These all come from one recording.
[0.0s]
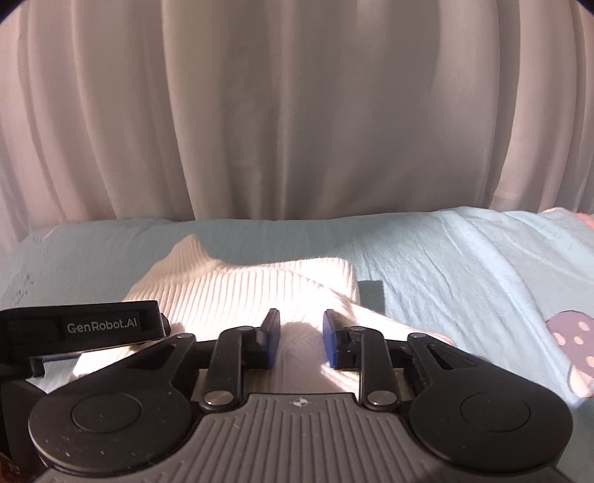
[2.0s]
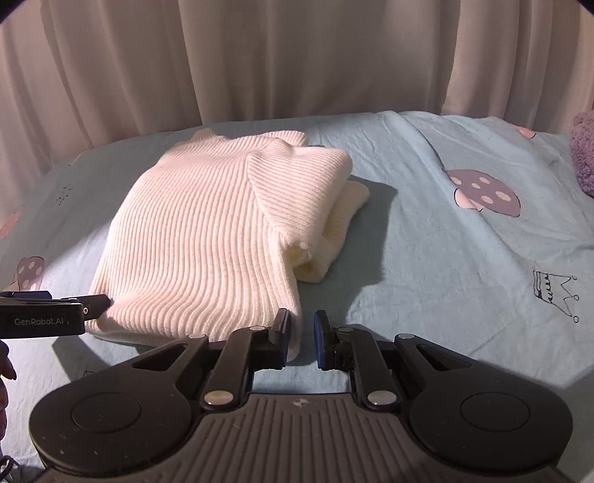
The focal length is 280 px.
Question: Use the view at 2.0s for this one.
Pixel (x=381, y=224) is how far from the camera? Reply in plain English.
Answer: Around 0.243 m.

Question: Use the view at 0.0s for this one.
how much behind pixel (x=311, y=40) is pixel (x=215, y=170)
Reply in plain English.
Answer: Looks like 0.112 m.

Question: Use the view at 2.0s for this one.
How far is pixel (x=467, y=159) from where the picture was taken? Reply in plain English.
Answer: Somewhere near 0.303 m.

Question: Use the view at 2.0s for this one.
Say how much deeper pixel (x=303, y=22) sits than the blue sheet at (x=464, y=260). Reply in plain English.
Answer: 0.159 m behind.

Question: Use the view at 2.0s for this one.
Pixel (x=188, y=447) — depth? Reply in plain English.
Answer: The camera is 0.040 m from pixel (x=188, y=447).

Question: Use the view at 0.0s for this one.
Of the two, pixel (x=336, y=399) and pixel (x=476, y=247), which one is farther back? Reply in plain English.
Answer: I think pixel (x=476, y=247).

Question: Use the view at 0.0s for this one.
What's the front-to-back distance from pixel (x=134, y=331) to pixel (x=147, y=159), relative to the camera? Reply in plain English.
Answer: by 0.279 m

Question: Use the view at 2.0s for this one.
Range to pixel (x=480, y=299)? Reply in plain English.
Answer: Approximately 0.177 m.

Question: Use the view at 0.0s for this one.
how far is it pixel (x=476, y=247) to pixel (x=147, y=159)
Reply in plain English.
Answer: About 0.476 m apart.

